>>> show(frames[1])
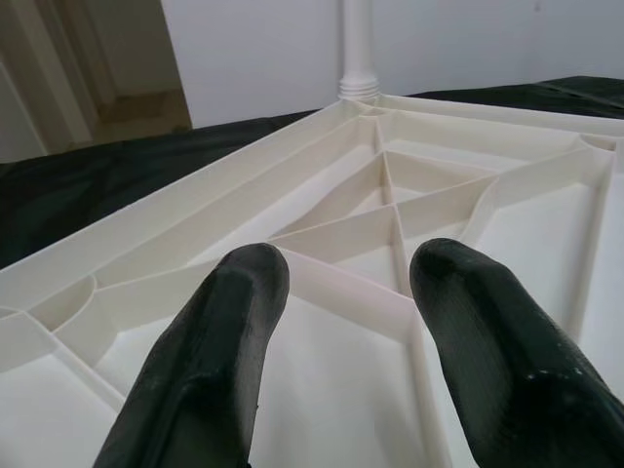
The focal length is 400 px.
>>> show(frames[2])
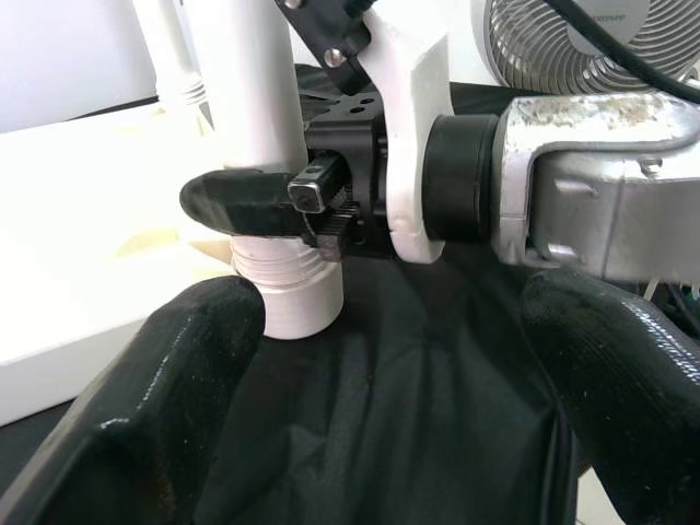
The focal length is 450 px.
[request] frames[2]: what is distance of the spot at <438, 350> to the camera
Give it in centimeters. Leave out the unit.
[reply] 20.9
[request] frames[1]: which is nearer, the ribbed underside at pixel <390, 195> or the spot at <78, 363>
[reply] spot at <78, 363>
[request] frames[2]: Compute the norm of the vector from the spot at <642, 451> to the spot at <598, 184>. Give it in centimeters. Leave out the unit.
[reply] 8.3
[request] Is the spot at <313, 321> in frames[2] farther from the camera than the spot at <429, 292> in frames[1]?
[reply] yes
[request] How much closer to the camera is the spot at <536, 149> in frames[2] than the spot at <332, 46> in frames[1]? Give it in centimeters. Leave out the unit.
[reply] 38.0
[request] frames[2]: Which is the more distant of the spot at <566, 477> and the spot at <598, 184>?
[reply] spot at <566, 477>
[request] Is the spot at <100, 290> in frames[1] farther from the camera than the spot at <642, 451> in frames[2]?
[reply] yes
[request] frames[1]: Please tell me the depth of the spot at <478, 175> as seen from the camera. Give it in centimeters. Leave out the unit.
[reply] 25.9
